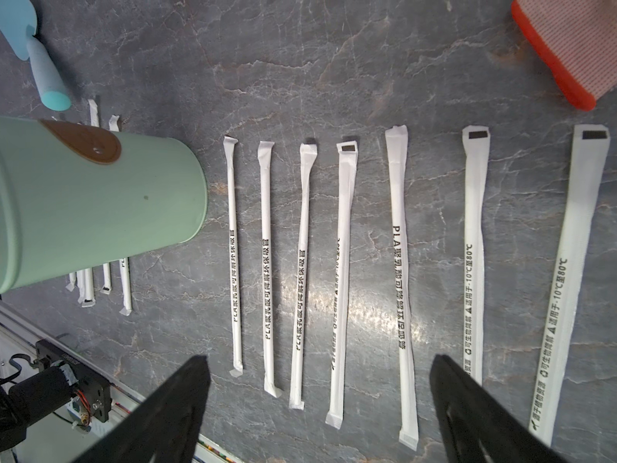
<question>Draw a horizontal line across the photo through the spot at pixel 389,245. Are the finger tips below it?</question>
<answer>Yes.</answer>
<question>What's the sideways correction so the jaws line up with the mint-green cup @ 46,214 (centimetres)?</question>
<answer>Left by 16.1 centimetres.</answer>
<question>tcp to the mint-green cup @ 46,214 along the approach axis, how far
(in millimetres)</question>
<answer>Roughly 75 millimetres.</answer>
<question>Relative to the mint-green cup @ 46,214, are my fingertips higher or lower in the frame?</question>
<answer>Lower.</answer>
